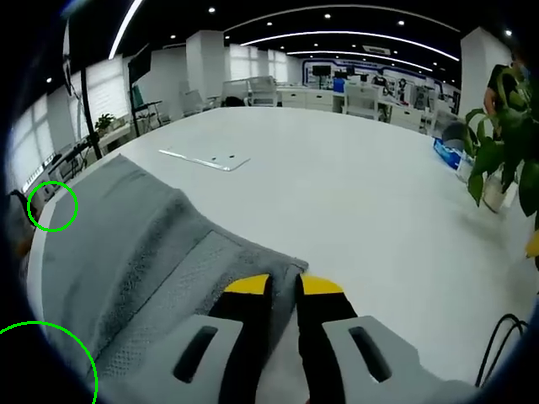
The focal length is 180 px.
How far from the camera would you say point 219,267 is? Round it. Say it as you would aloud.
Thirteen centimetres.

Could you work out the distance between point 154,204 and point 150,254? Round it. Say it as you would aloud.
Nine centimetres.

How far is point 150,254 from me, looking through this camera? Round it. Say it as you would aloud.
Thirteen centimetres.

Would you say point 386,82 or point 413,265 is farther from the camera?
Point 386,82.

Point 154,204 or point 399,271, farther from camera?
Point 154,204.

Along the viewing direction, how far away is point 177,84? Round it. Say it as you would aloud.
Three hundred fifty-eight centimetres.

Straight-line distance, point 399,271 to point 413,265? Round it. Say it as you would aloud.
Two centimetres.

